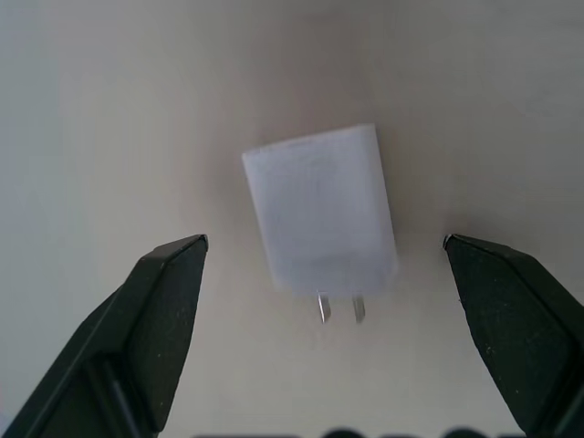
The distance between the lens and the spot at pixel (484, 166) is 94 mm.
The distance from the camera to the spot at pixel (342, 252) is 97 mm.
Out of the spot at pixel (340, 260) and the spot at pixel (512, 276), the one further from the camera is the spot at pixel (340, 260).
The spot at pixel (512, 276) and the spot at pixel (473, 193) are 31 mm apart.
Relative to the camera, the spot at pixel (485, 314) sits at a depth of 81 mm.
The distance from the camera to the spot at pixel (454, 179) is 96 mm.
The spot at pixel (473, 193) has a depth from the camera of 96 mm.
